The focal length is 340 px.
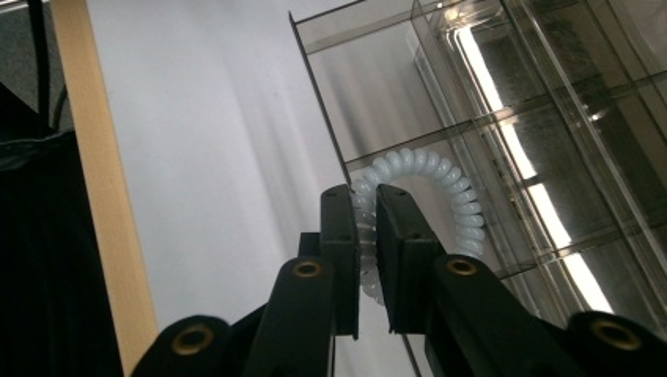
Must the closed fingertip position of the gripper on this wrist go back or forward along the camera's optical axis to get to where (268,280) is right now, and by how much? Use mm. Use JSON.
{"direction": "forward", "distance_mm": 114}

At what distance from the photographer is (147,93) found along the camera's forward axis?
0.829ft

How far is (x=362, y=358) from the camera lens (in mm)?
217

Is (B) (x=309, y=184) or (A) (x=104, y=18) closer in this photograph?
(B) (x=309, y=184)

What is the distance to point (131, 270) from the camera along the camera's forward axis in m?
0.244

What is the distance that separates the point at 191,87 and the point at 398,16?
0.171m

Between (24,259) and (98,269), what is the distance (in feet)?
0.161

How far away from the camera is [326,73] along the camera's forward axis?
26.0 centimetres

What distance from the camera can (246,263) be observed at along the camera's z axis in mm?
229

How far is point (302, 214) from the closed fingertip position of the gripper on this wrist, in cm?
12.7

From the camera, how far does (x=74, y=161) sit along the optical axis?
338mm

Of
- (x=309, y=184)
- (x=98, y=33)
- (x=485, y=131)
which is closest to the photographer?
(x=485, y=131)

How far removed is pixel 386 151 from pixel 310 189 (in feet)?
0.199

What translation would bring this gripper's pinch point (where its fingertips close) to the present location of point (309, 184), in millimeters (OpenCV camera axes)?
(-25, -9, 128)

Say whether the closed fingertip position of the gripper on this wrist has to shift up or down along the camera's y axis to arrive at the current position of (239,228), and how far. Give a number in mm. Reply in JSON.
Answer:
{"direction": "down", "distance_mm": 21}

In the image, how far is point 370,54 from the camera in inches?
10.40

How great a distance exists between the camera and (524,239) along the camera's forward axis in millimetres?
198

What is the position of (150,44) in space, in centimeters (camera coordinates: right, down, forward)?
(-14.0, -11.0, 26.1)

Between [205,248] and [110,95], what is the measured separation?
0.137m

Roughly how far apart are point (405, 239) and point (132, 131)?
0.791ft

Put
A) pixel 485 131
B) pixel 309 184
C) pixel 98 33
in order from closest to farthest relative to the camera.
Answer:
pixel 485 131 → pixel 309 184 → pixel 98 33

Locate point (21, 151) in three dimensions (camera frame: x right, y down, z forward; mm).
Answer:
(-284, -34, 310)

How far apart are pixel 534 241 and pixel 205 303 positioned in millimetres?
207

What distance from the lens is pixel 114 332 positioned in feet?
0.876

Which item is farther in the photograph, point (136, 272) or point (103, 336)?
point (103, 336)

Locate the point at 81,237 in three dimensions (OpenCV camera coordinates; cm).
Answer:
(-22.1, 4.4, 29.8)

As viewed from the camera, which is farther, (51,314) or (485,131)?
(51,314)
